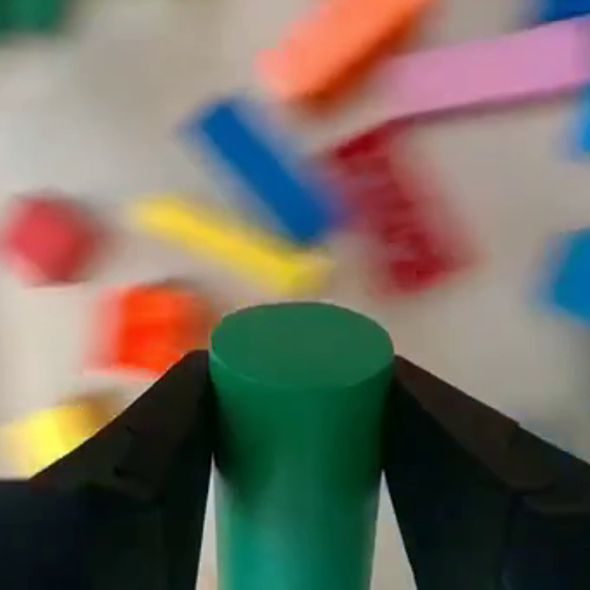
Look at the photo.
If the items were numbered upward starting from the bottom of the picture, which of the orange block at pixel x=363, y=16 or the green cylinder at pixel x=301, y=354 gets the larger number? The orange block.
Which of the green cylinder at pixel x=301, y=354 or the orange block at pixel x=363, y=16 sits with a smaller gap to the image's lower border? The green cylinder.
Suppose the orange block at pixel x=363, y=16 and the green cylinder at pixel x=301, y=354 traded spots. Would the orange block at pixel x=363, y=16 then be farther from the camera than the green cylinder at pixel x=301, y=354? No.
